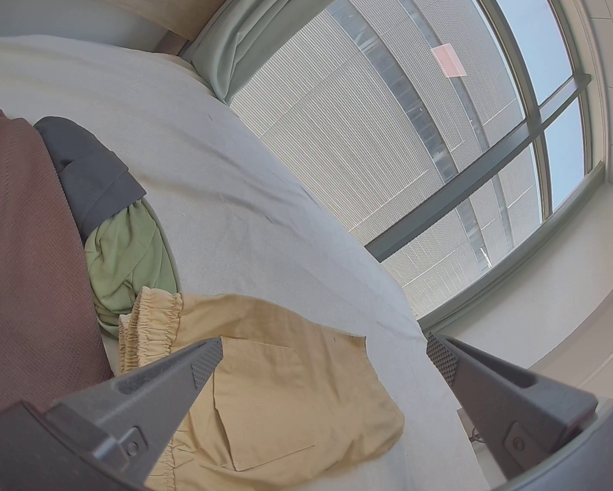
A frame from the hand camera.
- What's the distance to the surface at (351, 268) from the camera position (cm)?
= 83
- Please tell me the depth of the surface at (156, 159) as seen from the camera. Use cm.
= 30
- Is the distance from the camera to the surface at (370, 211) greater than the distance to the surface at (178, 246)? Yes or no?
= Yes.
